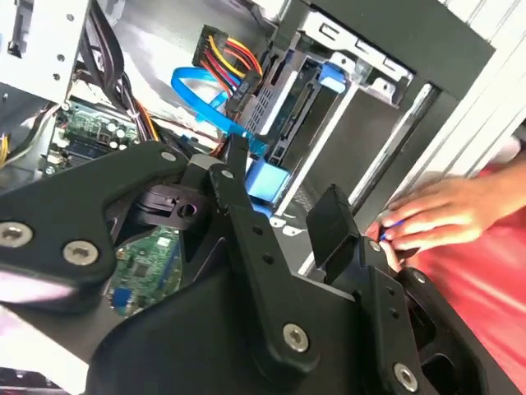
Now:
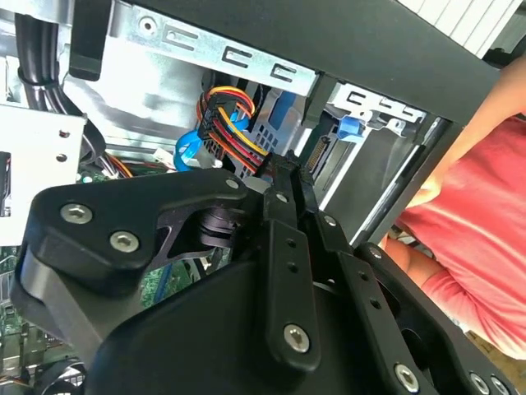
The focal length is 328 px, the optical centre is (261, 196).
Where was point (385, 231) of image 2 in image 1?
[375, 213]
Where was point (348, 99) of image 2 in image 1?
[321, 30]
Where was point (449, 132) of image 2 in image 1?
[440, 102]
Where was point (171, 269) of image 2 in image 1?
[177, 249]
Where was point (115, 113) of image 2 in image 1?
[157, 83]
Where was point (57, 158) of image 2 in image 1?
[66, 16]
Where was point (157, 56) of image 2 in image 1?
hidden
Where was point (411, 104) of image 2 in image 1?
[392, 56]
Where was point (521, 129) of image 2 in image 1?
out of view
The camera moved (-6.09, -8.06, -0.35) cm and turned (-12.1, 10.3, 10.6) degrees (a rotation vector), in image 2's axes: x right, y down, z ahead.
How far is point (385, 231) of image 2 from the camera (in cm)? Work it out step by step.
In image 1: (375, 213)
Lens distortion: small
Corrected for the turn = (375, 213) rotated by (12.1, -10.3, -10.6) degrees = (308, 129)
Disparity in y = 129 - 231 = -102 px
Pixels from centre = 129 - 196 = -67 px
Depth = (focal length * move down - pixels from centre * move ahead) / disparity = (328 * (-8.06) - (-67) * (-0.35)) / (-102) = (-2643.68 - 23.45) / (-102) = -2667.13 / (-102) = 26.1 cm
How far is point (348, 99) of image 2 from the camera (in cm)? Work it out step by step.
In image 1: (321, 30)
Lens distortion: small
Corrected for the turn = (321, 30) rotated by (12.1, -10.3, -10.6) degrees = (223, -71)
Disparity in y = -71 - 99 = -170 px
Pixels from centre = -71 - 196 = -267 px
Depth = (focal length * move down - pixels from centre * move ahead) / disparity = (328 * (-8.06) - (-267) * (-0.35)) / (-170) = (-2643.68 - 93.45) / (-170) = -2737.13 / (-170) = 16.1 cm
